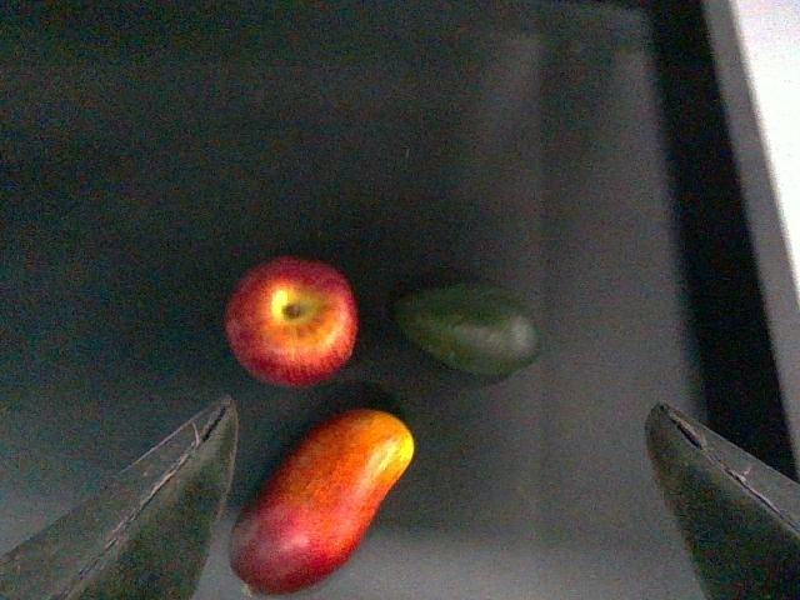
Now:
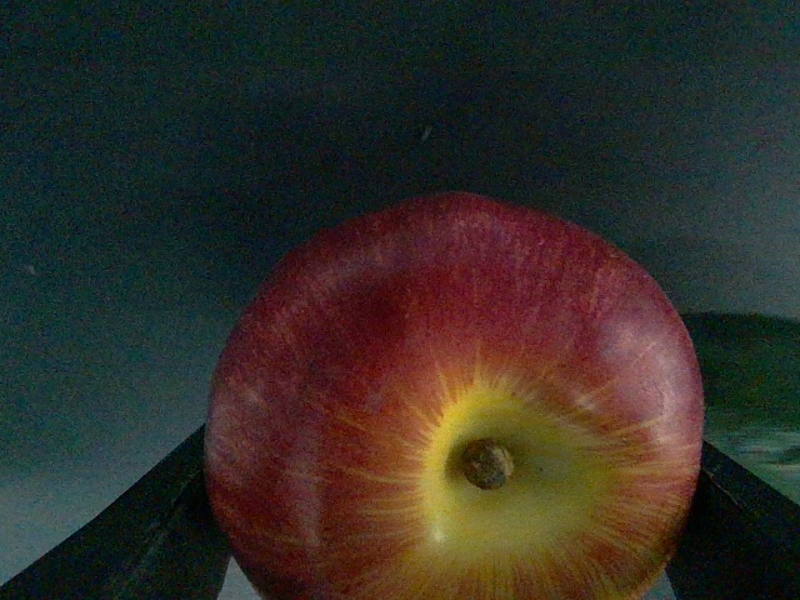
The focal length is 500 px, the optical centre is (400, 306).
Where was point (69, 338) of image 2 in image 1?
[165, 327]
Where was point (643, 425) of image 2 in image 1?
moved
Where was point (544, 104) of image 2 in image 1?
[373, 220]
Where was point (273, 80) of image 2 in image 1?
[256, 220]
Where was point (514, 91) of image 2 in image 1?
[359, 217]
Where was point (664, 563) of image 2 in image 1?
on the gripper
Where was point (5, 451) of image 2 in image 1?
[134, 378]
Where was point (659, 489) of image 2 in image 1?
moved
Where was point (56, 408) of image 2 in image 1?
[158, 357]
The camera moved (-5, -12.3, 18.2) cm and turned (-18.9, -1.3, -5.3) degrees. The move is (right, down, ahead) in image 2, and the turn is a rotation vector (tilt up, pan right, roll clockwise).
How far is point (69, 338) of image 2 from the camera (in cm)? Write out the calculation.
Same point in image 1: (165, 327)
Lens distortion: small
Corrected for the turn = (165, 327) rotated by (18.9, 1.3, 5.3) degrees = (175, 136)
Shift in y = 136 - 338 = -202 px
Pixels from centre = 136 - 306 = -170 px
Depth = (focal length · move down - pixels from centre · move ahead) / shift = (500 · (-12.3) - (-170) · 18.2) / (-202) = (-6150 - (-3094)) / (-202) = -3056 / (-202) = 15.1 cm
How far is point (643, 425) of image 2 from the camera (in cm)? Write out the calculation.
Same point in image 1: it moved, so can't triangulate
Depth ≈ 6.6 cm
